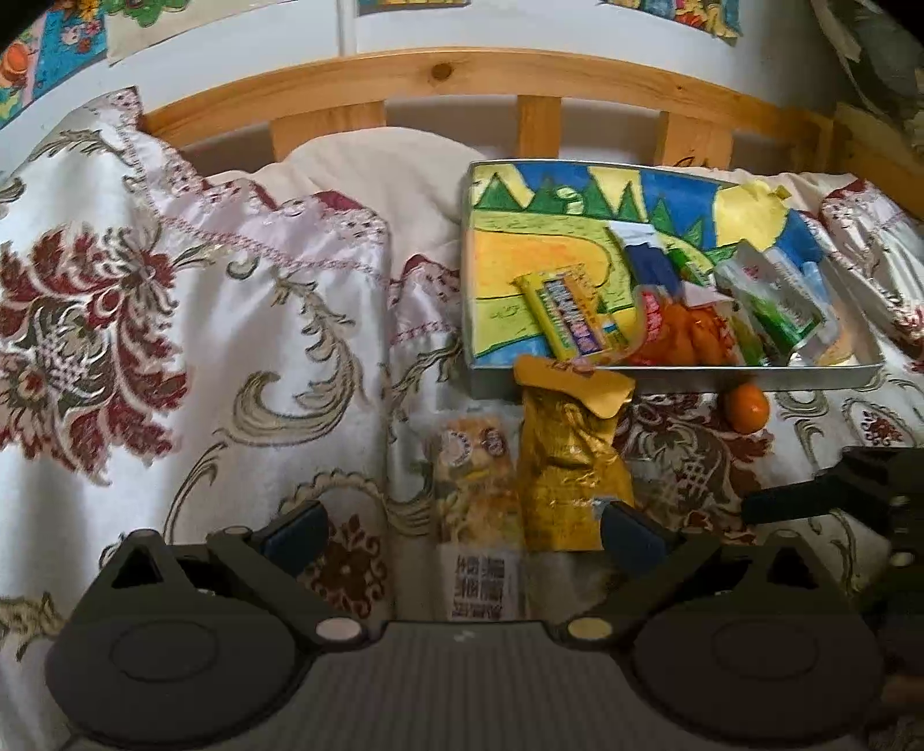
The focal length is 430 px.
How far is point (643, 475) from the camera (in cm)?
21.6
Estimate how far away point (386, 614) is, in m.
0.15
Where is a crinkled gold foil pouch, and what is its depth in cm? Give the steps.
Location: (569, 460)
Edges: (520, 453), (617, 453)
Apparent span = 617 - 520 = 97 px
Real span ≈ 5.0 cm
Depth = focal length × real span / apparent span = 430 × 5.0 / 97 = 22.2 cm
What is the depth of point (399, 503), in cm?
21.3
